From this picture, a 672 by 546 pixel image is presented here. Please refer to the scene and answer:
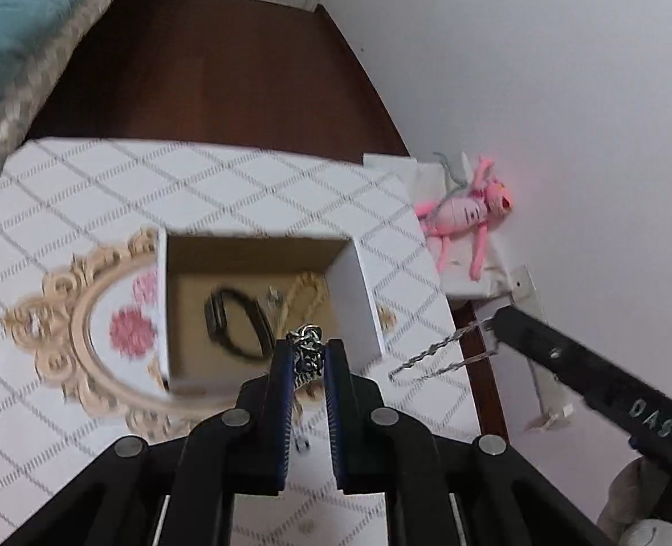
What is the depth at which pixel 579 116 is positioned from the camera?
629 millimetres

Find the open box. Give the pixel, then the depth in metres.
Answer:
(363,292), 0.319 metres

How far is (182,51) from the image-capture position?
113.9 centimetres

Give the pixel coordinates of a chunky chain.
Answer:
(306, 359)

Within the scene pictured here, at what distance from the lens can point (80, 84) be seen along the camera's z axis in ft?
2.796

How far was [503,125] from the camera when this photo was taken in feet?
2.773

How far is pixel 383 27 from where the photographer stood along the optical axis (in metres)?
1.288

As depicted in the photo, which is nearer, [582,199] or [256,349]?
[256,349]

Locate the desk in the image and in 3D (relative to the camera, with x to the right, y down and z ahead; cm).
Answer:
(74,440), at (-21.2, 14.4, 20.6)

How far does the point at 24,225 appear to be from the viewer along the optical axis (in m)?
0.254

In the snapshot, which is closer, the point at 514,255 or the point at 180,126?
the point at 514,255

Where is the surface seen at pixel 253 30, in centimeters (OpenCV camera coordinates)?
(-39.6, -123.1, 143.0)

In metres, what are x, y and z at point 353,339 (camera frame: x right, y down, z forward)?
(0.017, 0.064, 0.332)

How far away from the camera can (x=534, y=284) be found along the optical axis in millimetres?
807

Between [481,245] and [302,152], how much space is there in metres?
0.654

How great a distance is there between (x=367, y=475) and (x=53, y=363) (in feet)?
0.963

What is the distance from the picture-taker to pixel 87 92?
33.51 inches

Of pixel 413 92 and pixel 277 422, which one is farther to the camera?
pixel 413 92

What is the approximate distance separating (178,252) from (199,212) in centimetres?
8.7

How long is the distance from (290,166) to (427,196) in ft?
1.953
